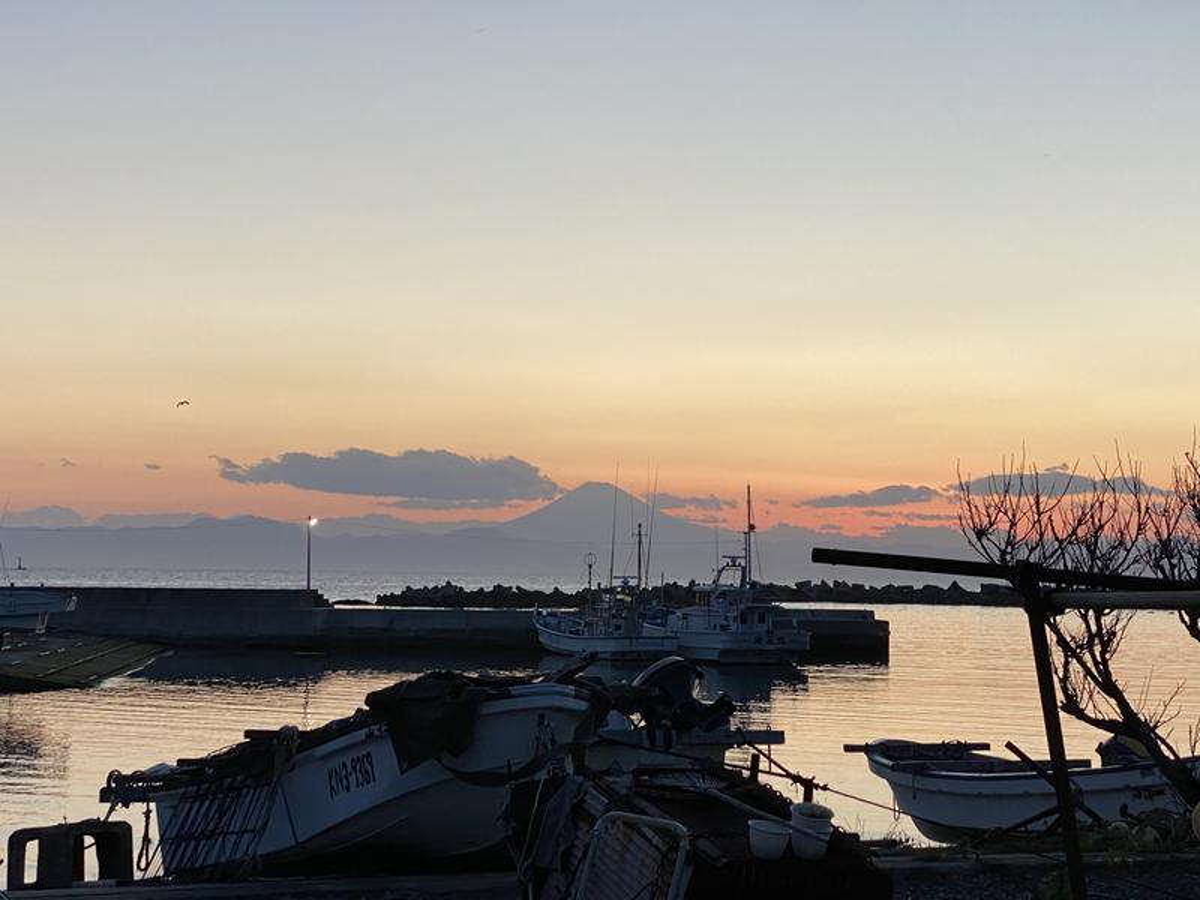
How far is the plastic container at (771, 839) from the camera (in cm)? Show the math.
Edges: (748, 839), (790, 839)
Real span ≈ 29.6 cm
Span in pixels = 790 - 748 = 42 px
Focal length ≈ 1260 px
Depth = focal length * real span / span in pixels = 1260 * 29.6 / 42 = 888.0 cm
